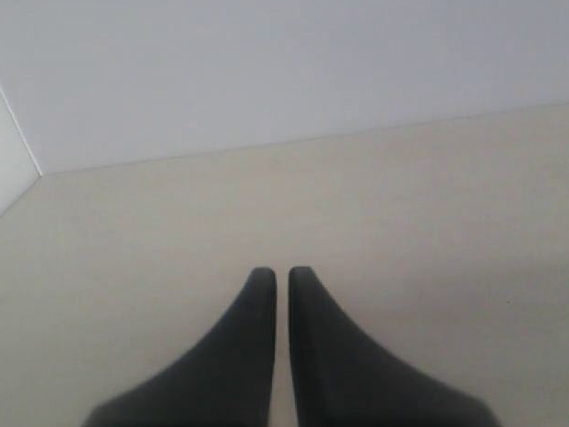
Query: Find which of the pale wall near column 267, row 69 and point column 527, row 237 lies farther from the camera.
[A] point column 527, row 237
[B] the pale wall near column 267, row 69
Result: B
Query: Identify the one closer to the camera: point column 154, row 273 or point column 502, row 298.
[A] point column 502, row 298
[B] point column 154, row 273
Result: A
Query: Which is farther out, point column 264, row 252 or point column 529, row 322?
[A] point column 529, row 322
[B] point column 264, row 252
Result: B
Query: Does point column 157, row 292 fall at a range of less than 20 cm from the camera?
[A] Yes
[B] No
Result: B
